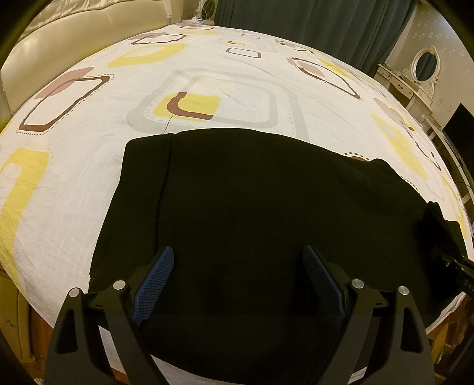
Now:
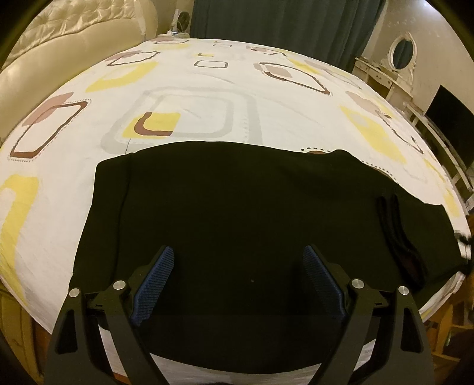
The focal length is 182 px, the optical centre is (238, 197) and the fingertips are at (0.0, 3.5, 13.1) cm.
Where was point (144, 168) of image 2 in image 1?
[188, 152]
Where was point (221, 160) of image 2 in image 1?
[281, 156]
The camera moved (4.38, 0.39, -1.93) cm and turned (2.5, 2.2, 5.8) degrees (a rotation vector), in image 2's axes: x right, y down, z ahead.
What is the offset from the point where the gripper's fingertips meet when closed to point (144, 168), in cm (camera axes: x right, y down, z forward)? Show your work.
Same point in image 1: (188, 152)
Lens distortion: too large to triangulate
Estimated depth ≈ 15.8 cm
Right of the camera ≈ -9.2 cm
Down from the camera ≈ -2.8 cm
From the fingertips = (right, down, depth) - fingertips = (-9.2, -2.8, 15.8) - (0.0, 3.5, 13.1) = (-9.2, -6.3, 2.7) cm
Between the fingers? no
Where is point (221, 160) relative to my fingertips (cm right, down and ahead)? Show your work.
Same point in image 1: (281, 156)
Lens distortion: small
Corrected for the turn = (281, 156) rotated by (-2.5, -2.2, -5.8) degrees = (269, 161)
Shift in x = 269 - 221 = 48 px
Pixels from centre = 269 - 238 = 31 px
Depth = (focal length × move right - pixels from centre × move ahead) / shift = (182 × 4.38 - 31 × (-1.93)) / 48 = (797.16 - (-59.83)) / 48 = 856.99 / 48 = 17.9 cm
Right of the camera = (x - centre x) × depth / focal length = (221 - 238) × 17.9 / 182 = -1.7 cm
Down from the camera = (y - centre y) × depth / focal length = (160 - 197) × 17.9 / 182 = -3.6 cm
From the fingertips = (right, down, depth) - fingertips = (-1.7, -3.6, 17.9) - (0.0, 3.5, 13.1) = (-1.7, -7.1, 4.8) cm
Between the fingers? no
